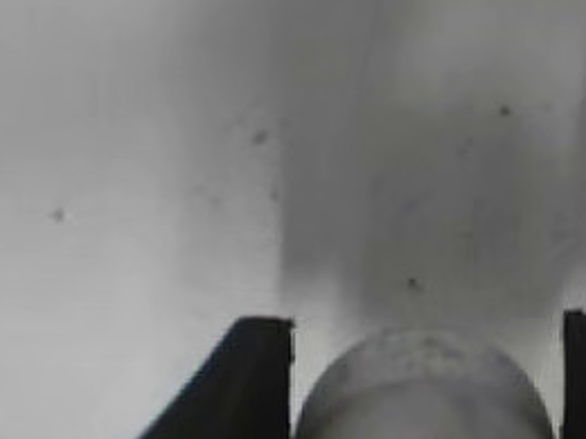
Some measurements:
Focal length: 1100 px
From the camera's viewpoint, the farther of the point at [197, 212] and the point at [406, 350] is the point at [197, 212].
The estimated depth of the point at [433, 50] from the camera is 0.122 metres.
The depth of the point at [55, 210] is 0.136 metres.
